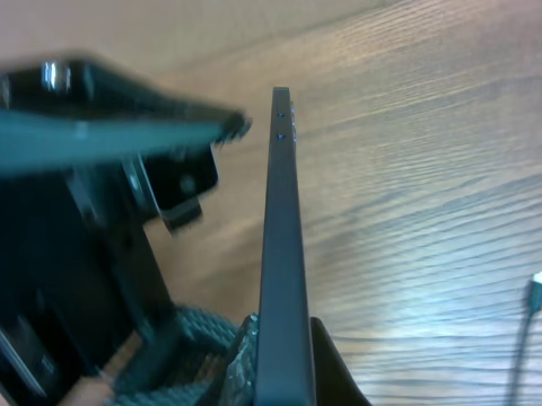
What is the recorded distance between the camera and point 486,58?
35.9 cm

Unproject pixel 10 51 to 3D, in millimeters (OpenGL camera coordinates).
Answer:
(-338, 198, -495)

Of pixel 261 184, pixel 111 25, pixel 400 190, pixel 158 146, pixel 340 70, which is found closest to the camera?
pixel 158 146

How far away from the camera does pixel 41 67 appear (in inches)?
4.71

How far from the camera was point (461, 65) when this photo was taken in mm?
366

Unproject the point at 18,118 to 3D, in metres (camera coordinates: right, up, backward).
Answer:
(-0.055, 0.018, -0.083)

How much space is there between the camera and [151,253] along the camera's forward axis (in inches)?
6.98

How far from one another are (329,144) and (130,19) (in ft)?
0.97

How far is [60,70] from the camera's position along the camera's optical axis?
0.12 meters

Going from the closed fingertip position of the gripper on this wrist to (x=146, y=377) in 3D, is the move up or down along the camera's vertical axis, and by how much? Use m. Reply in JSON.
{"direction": "down", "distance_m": 0.038}

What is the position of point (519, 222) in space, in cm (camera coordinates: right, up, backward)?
(20.4, -1.6, -28.5)

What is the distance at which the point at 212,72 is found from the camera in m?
0.50

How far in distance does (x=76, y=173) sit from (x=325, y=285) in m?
0.23

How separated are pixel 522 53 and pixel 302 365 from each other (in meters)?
0.42

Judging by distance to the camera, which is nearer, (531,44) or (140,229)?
(140,229)

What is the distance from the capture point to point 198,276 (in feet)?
1.23

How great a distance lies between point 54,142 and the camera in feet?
0.28

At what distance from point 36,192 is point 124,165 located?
48mm

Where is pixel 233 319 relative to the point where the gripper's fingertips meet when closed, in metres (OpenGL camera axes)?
(-0.040, -0.073, -0.246)

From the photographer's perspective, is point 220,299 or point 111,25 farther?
point 111,25

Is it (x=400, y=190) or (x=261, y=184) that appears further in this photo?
(x=261, y=184)

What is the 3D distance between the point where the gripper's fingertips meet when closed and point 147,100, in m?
0.08

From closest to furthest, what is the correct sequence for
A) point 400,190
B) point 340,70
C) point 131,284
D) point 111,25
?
point 131,284 < point 400,190 < point 340,70 < point 111,25

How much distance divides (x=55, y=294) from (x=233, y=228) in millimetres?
249

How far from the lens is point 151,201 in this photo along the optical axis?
0.605 ft

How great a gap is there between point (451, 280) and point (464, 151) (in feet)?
0.40

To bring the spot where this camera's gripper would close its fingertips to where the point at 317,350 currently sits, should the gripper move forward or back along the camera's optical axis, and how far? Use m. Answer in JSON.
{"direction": "back", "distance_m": 0.022}
